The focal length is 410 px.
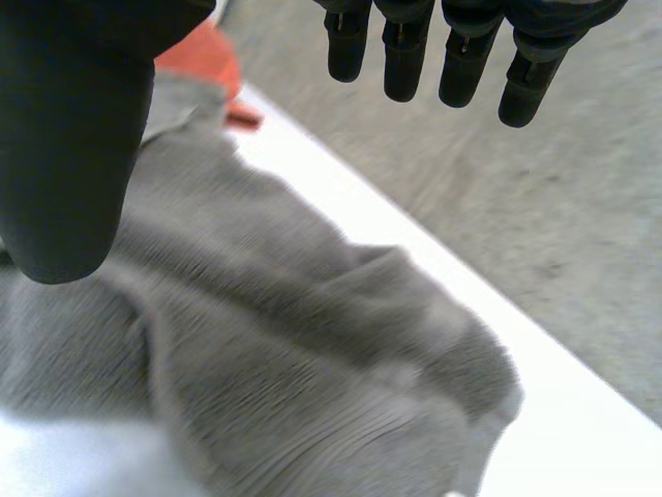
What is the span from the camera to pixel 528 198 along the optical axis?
56.3 cm

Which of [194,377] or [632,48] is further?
[632,48]

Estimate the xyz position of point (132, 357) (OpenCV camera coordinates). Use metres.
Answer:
(-0.085, 0.049, 0.178)

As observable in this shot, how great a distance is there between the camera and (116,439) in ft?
0.545

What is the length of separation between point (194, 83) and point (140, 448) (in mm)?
407

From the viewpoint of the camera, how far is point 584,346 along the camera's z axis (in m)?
0.541

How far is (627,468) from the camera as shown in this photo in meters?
0.380

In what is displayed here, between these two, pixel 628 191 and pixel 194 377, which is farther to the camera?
pixel 628 191

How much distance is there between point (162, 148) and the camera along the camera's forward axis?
33.3 centimetres

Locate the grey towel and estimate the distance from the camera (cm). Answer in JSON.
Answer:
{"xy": [289, 353], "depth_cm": 20.7}

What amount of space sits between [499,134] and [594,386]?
350 mm

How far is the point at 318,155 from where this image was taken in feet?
2.215

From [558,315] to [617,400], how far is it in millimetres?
118

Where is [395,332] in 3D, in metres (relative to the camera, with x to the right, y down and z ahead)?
(0.042, 0.054, 0.250)

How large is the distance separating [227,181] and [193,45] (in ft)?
0.863

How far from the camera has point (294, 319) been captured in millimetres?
227

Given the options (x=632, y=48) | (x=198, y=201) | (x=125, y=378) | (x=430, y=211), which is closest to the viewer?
(x=125, y=378)

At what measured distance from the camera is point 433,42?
0.614 m
